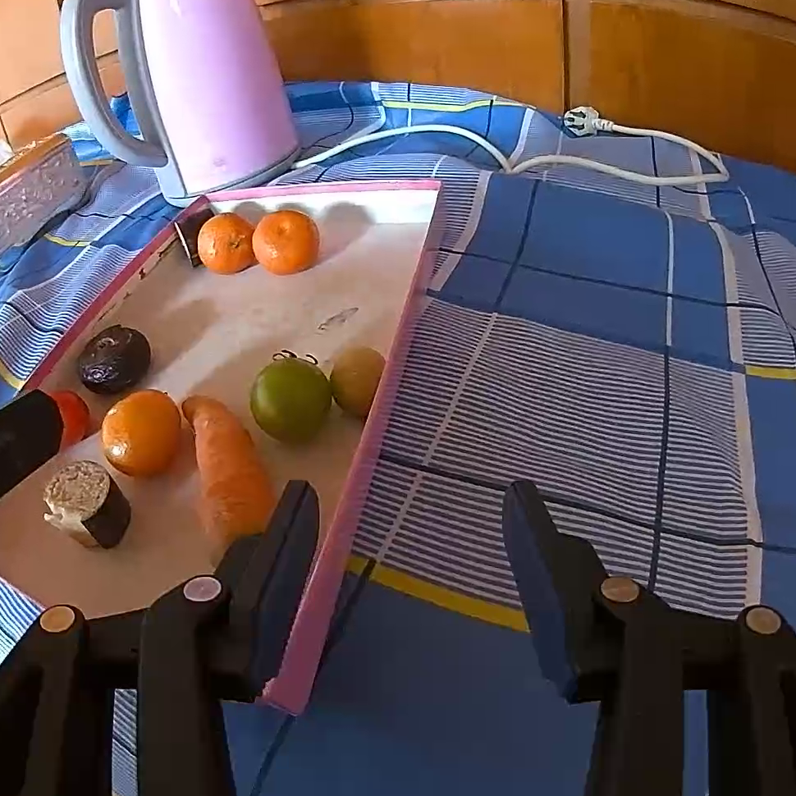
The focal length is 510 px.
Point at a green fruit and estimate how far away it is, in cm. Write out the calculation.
Position in the image: (291, 400)
Opposite edges: (271, 437), (309, 362)
Size in pixels = √((309 - 271)² + (437 - 362)²) = 84 px
Physical size ≈ 3.3 cm
Depth = focal length × physical size / size in pixels = 510 × 3.3 / 84 = 20.0 cm
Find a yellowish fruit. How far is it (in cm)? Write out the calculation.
Position in the image: (357, 380)
Opposite edges: (343, 411), (366, 347)
Size in pixels = √((366 - 343)² + (411 - 347)²) = 68 px
Physical size ≈ 2.8 cm
Depth = focal length × physical size / size in pixels = 510 × 2.8 / 68 = 21.0 cm
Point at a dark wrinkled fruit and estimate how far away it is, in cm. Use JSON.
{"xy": [115, 359], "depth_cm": 22.7}
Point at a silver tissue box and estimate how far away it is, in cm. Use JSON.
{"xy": [19, 199], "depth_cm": 41.4}
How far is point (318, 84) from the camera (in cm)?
51.4
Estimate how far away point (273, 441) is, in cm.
20.6
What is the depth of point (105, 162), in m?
0.565
